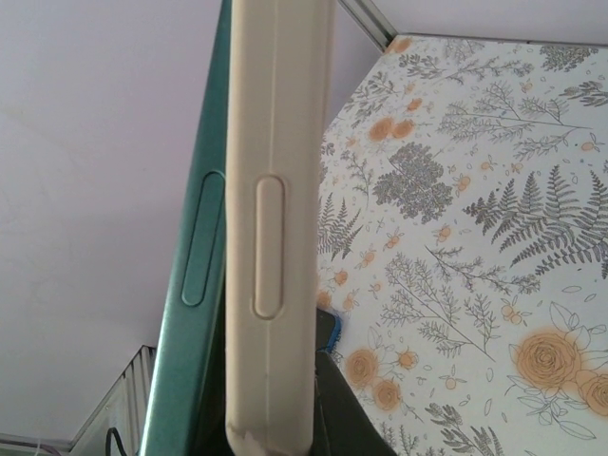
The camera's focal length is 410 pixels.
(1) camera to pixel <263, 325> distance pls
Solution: Somewhere near 51 millimeters.
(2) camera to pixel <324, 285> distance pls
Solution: Somewhere near 515 millimeters.
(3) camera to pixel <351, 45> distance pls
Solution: Somewhere near 692 millimeters.
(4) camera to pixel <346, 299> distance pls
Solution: Somewhere near 478 millimeters.
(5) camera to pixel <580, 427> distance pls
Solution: Somewhere near 277 millimeters.
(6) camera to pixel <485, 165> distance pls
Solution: Somewhere near 426 millimeters.
